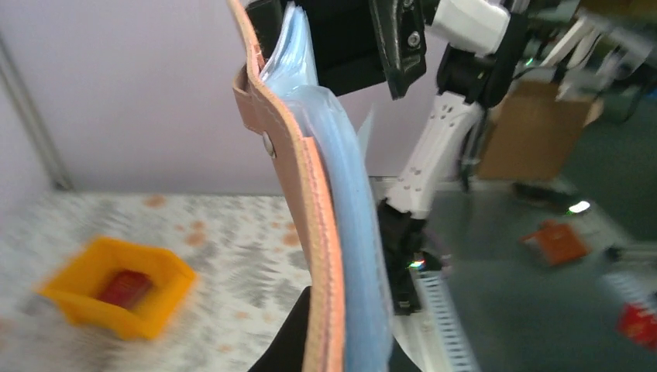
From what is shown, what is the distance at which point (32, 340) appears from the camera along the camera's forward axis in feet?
1.603

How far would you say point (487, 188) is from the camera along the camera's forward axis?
2.858 ft

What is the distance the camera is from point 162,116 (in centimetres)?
76.1

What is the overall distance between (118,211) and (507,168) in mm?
958

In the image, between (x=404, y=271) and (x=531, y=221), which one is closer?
(x=404, y=271)

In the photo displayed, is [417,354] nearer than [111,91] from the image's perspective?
Yes

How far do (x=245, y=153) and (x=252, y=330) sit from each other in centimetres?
44.0

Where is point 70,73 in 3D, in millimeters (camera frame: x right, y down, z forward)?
(-543, -233, 693)

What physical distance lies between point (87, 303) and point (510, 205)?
0.861 meters

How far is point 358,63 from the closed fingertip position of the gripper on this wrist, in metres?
0.148

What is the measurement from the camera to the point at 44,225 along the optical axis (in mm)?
683

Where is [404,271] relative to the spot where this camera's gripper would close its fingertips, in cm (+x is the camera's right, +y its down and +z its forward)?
(12.9, 11.9, 49.8)

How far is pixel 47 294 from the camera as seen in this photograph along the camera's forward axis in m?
0.466

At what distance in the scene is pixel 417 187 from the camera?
0.519 m

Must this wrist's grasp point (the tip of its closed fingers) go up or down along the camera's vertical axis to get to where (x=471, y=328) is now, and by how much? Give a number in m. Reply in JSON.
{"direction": "down", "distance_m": 0.199}

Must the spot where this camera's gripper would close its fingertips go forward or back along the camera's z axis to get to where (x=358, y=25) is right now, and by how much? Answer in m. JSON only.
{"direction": "forward", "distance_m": 0.085}

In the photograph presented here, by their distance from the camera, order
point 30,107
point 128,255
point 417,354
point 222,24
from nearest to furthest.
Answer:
1. point 417,354
2. point 128,255
3. point 222,24
4. point 30,107

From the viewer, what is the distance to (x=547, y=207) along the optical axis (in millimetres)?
816

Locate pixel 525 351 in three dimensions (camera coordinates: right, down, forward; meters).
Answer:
(0.301, 0.256, 0.511)

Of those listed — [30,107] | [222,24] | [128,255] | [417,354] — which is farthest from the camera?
[30,107]

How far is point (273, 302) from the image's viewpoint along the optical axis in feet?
1.850

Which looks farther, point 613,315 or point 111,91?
point 111,91

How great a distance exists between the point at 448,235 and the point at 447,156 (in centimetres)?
26.8

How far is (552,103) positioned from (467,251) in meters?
0.433

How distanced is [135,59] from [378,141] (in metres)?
0.566

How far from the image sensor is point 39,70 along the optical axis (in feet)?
2.254

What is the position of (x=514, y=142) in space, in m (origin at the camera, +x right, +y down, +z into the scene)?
(0.468, -0.109, 0.846)
